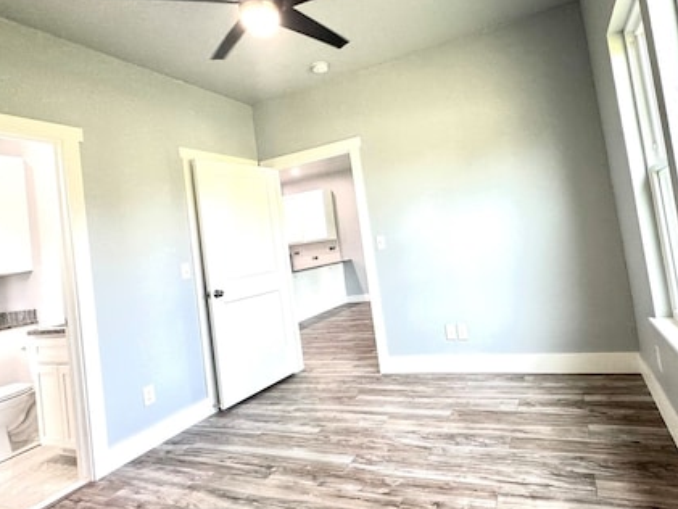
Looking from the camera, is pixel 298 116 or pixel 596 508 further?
pixel 298 116

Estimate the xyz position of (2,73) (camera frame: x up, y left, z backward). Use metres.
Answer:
(1.01, 1.83, -2.39)

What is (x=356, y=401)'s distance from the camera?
3162 millimetres

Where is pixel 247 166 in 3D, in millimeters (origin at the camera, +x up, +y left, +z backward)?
(824, 810, -3810)

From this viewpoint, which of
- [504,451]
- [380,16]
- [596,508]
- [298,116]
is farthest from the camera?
[298,116]

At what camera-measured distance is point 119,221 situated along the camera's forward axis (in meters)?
2.93

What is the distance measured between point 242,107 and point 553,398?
360 cm

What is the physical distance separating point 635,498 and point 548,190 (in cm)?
198

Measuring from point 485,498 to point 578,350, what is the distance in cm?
164

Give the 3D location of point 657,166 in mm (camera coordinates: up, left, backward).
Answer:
(435, -1574, -1837)

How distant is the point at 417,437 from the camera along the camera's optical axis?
8.06 ft

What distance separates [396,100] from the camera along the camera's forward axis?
340 centimetres

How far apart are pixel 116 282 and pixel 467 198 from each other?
8.41 feet

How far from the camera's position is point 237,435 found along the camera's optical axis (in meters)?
2.94

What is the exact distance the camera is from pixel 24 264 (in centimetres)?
366

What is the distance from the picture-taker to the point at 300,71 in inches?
135

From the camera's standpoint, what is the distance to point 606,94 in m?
2.30

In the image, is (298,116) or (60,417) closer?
(60,417)

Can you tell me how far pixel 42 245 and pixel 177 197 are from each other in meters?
1.25

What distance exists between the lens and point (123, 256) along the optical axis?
2.93 metres

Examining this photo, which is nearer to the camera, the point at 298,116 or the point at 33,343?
the point at 33,343

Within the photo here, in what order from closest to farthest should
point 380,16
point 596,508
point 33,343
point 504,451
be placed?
point 596,508, point 504,451, point 380,16, point 33,343

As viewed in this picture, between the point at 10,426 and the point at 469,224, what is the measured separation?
11.9ft
